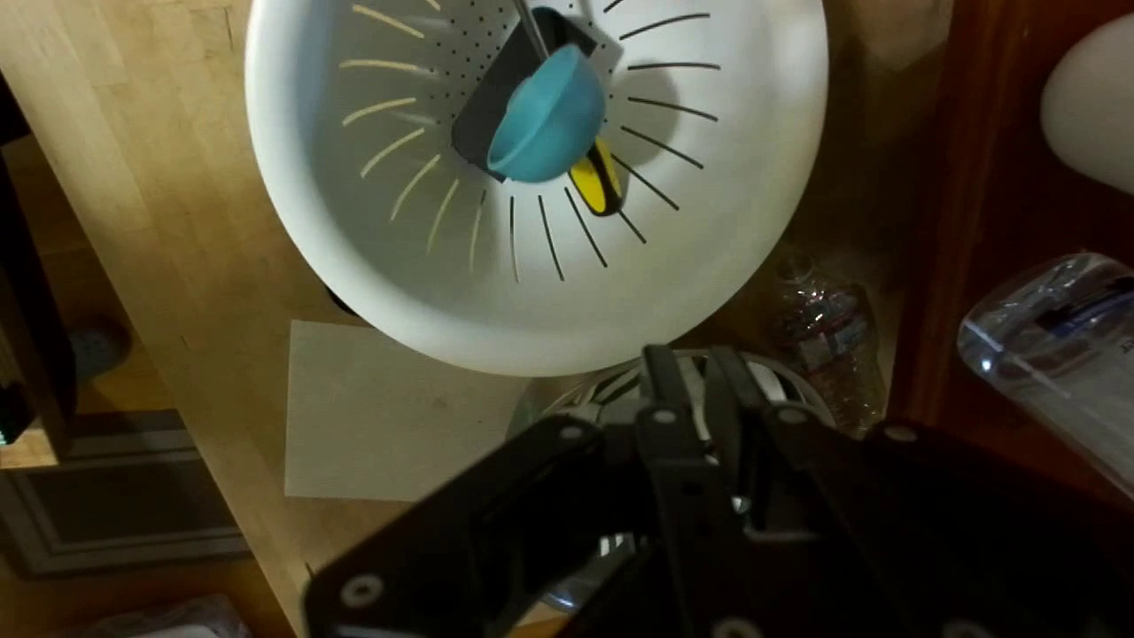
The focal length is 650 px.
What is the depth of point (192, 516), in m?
1.639
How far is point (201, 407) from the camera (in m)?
0.523
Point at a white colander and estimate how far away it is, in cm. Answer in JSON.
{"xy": [525, 286], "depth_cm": 39.9}
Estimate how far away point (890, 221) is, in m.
0.521
